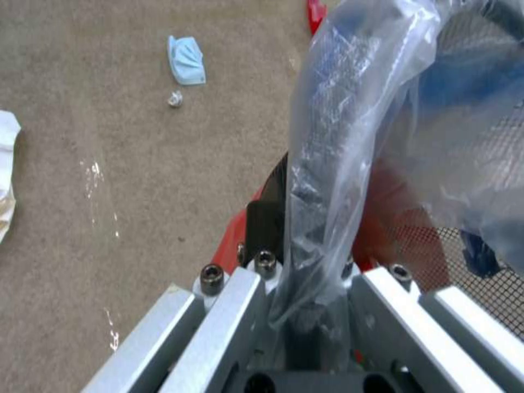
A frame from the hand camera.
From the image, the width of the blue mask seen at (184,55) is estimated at 8.0 centimetres.
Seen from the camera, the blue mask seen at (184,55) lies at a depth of 63.0 centimetres.
